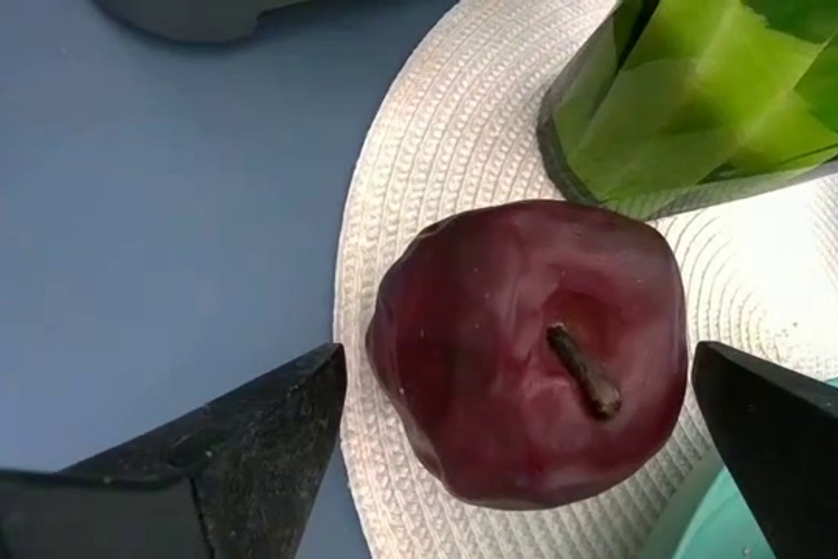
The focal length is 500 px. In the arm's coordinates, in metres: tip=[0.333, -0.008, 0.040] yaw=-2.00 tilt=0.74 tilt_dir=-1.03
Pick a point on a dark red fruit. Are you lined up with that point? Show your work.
Dark red fruit: at (528, 356)
Where the gripper would land if lowered vertically: (517, 372)
Gap right in the picture ≈ -0.012 m, after correcting for the viewing angle (in raw pixels, the point is right of the landing spot)
Gap up in the picture ≈ 0.001 m
Picture right, in the arm's axes = (cos(yaw), sin(yaw)) = (cos(-2.00), sin(-2.00)) = (-0.416, -0.909)
Picture up, in the arm's axes = (-sin(yaw), cos(yaw)) = (0.909, -0.416)
Move = gap right × picture right + gap up × picture up = -0.012 × (-0.416, -0.909) + 0.001 × (0.909, -0.416) = (0.006, 0.010) m
Goal = tip + move = (0.333, -0.008) + (0.006, 0.010) = (0.339, 0.002) m
Length of the move = √(0.006² + 0.010²) = 0.012 m
Lined up (within 0.02 m)? 0.012 < 0.02, so yes
